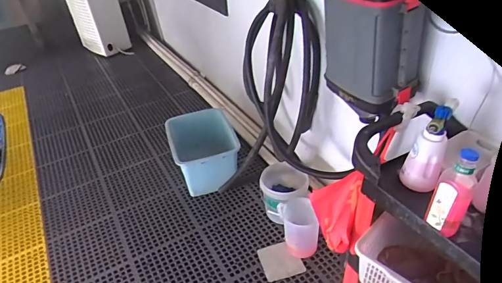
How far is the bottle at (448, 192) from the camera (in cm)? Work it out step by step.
Endpoints: (472, 148), (438, 230)
Real span ~ 21.9 cm
Span in pixels = sqrt((472 - 438)**2 + (230 - 148)**2) = 89 px
Focal length ~ 370 px
Distance = focal length * real span / span in pixels = 370 * 21.9 / 89 = 91.0 cm
